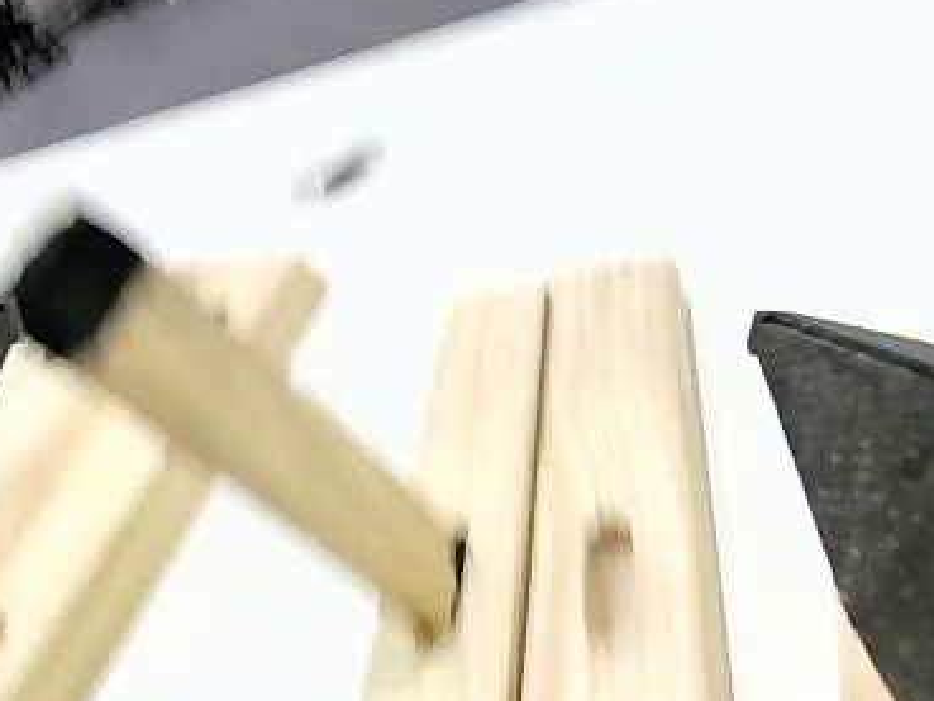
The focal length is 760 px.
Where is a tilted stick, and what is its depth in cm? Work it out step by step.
Pixel: (254, 428)
Edges: (218, 468), (286, 377)
Size in the image = √((286 - 218)² + (468 - 377)²) = 114 px
Actual size ≈ 2.1 cm
Distance = focal length · actual size / size in the image = 760 · 2.1 / 114 = 14.0 cm
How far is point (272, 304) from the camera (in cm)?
30.6
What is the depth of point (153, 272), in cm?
12.8
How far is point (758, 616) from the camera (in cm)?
16.2
